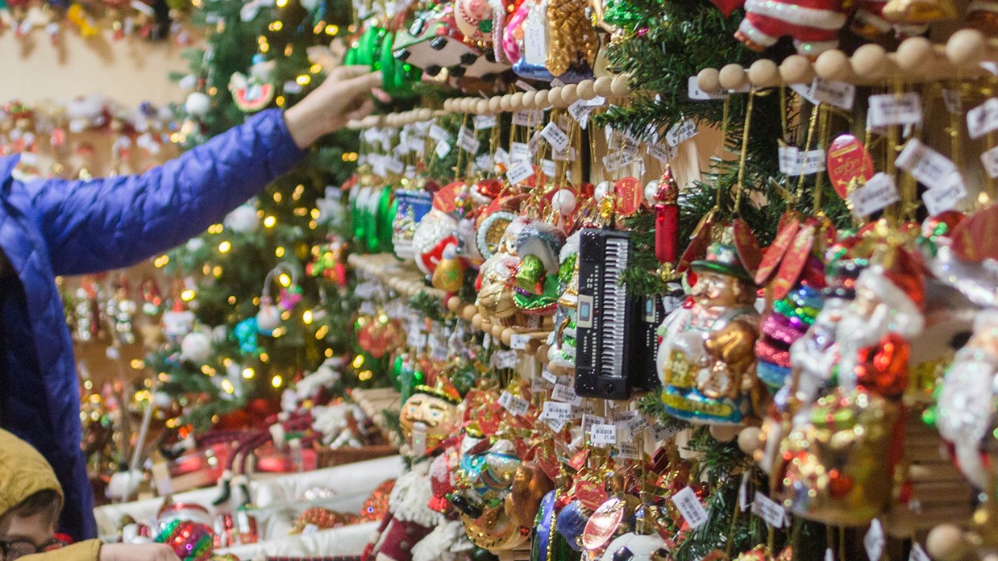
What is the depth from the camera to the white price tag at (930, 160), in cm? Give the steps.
Opposite edges: (906, 143), (956, 176)
Physical size parallel to the image plane ≈ 4.7 cm
Size in pixels = √((956 - 906)² + (176 - 143)²) = 60 px
Focal length ≈ 1410 px
Depth = focal length × physical size / size in pixels = 1410 × 4.7 / 60 = 110.5 cm
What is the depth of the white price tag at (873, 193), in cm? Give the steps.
Opposite edges: (848, 207), (894, 181)
Physical size parallel to the image plane ≈ 4.4 cm
Size in pixels = √((894 - 848)² + (207 - 181)²) = 53 px
Depth = focal length × physical size / size in pixels = 1410 × 4.4 / 53 = 117.1 cm
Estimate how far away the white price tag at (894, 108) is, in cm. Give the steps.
Opposite edges: (867, 112), (921, 108)
Physical size parallel to the image plane ≈ 4.5 cm
Size in pixels = √((921 - 867)² + (112 - 108)²) = 54 px
Depth = focal length × physical size / size in pixels = 1410 × 4.5 / 54 = 117.5 cm
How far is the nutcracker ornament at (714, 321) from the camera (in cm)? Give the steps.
Opposite edges: (718, 239), (711, 424)
Physical size parallel to the image plane ≈ 16.8 cm
Size in pixels = √((718 - 711)² + (424 - 239)²) = 185 px
Depth = focal length × physical size / size in pixels = 1410 × 16.8 / 185 = 128.0 cm
